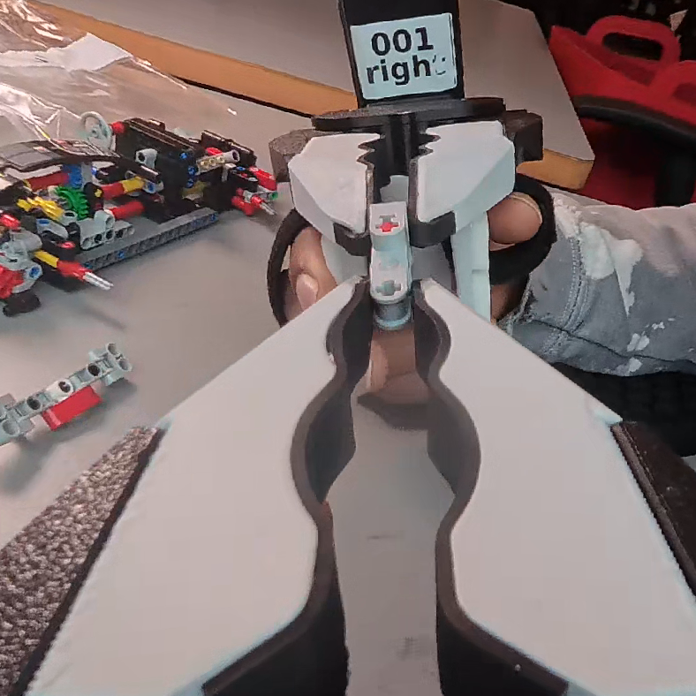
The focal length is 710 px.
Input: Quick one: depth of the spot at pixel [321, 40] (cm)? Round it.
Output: Roughly 84 cm.
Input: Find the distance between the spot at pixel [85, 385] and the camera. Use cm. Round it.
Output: Roughly 30 cm.
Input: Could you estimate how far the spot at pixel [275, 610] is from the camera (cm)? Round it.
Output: Roughly 7 cm.
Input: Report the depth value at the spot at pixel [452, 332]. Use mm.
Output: Roughly 118 mm.
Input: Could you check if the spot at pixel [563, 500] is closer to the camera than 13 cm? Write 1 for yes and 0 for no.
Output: 1
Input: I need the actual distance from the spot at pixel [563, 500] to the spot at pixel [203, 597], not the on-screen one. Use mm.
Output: Roughly 42 mm.
